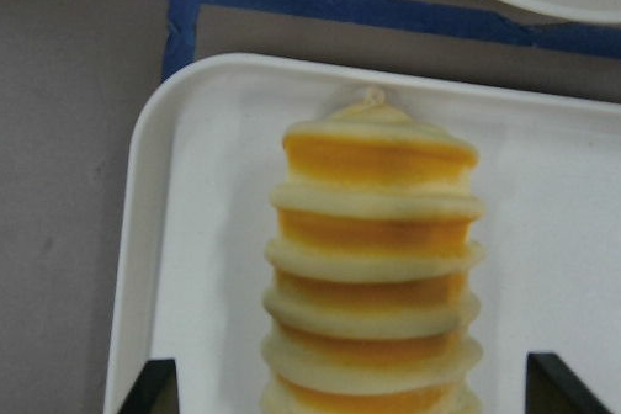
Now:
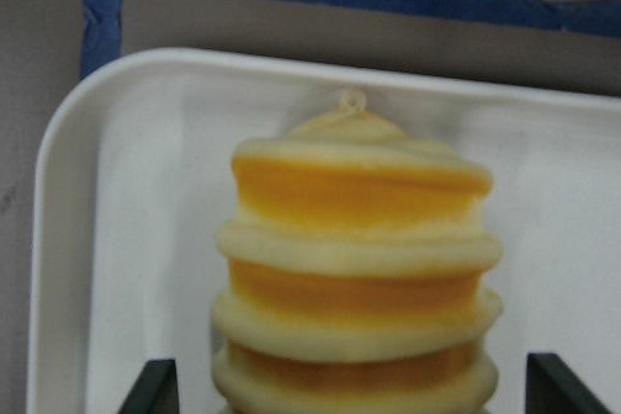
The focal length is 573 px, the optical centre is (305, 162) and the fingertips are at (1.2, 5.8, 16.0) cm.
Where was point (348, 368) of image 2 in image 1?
[372, 288]
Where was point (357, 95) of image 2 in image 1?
[378, 91]
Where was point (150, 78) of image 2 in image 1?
[219, 76]
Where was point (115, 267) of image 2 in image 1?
[182, 225]
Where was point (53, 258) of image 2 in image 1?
[138, 215]
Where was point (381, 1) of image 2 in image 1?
[395, 21]
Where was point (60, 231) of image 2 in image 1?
[144, 194]
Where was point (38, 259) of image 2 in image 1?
[129, 215]
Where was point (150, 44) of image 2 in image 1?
[220, 50]
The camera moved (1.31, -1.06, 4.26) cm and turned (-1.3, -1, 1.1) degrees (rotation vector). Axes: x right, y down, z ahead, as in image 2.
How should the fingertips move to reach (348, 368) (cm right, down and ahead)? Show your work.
Match in image 1: (372, 288)
Lens distortion: small
Without the rotation = (372, 288) rotated by (1.3, 1, -1.1) degrees = (384, 273)
Disparity in y = 273 - 368 = -95 px
Pixels from centre = 273 - 162 = 111 px
Depth = (focal length * move down - pixels from centre * move ahead) / disparity = (573 * (-1.06) - 111 * 4.26) / (-95) = (-607.38 - 472.86) / (-95) = -1080.24 / (-95) = 11.4 cm
Right of the camera = (x - centre x) * depth / focal length = (348 - 305) * 11.4 / 573 = 0.9 cm
Down from the camera = (y - centre y) * depth / focal length = (368 - 162) * 11.4 / 573 = 4.1 cm
Offset = (right, down, depth) - fingertips = (0.9, 4.1, 11.4) - (1.2, 5.8, 16.0) = (-0.3, -1.7, -4.6) cm
Would the fingertips close on that exact spot? no
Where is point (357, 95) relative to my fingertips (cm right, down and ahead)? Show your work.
Match in image 1: (378, 91)
Lens distortion: small
Without the rotation = (378, 91) rotated by (1.3, 1, -1.1) degrees = (387, 76)
Disparity in x = 387 - 357 = 30 px
Pixels from centre = 387 - 305 = 82 px
Depth = (focal length * move right - pixels from centre * move ahead) / disparity = (573 * 1.31 - 82 * 4.26) / 30 = (750.63 - 349.32) / 30 = 401.31 / 30 = 13.4 cm
Right of the camera = (x - centre x) * depth / focal length = (357 - 305) * 13.4 / 573 = 1.2 cm
Down from the camera = (y - centre y) * depth / focal length = (95 - 162) * 13.4 / 573 = -1.6 cm
Offset = (right, down, depth) - fingertips = (1.2, -1.6, 13.4) - (1.2, 5.8, 16.0) = (0.0, -7.4, -2.6) cm
Would the fingertips close on that exact spot? no
